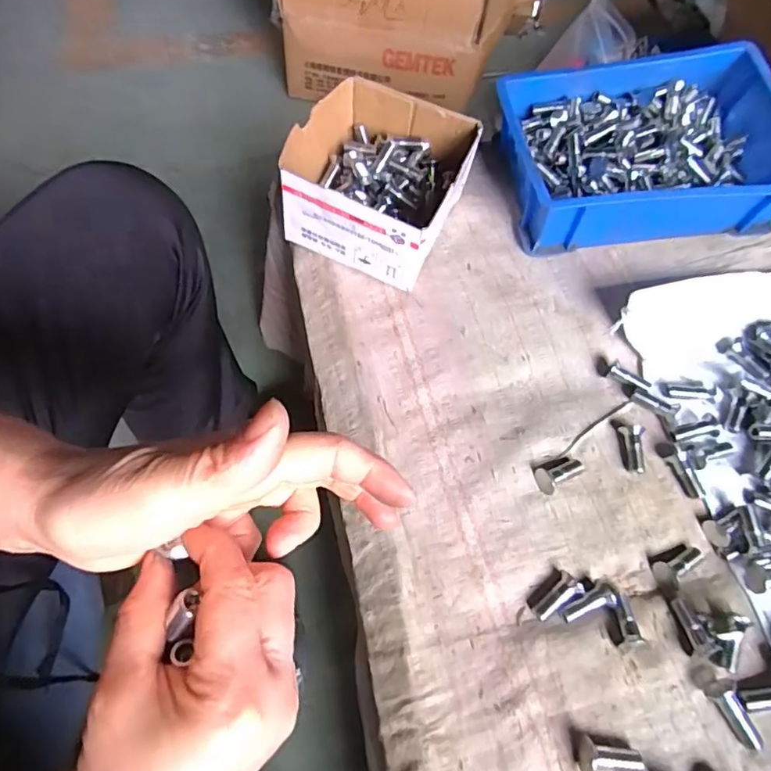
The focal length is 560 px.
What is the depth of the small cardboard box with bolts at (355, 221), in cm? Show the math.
Opposite edges: (405, 93), (333, 261)
Physical size ~ 16.6 cm
Apparent size = sqrt((405 - 333)**2 + (261 - 93)**2) = 183 px
Distance = focal length * physical size / apparent size = 560 * 16.6 / 183 = 50.8 cm
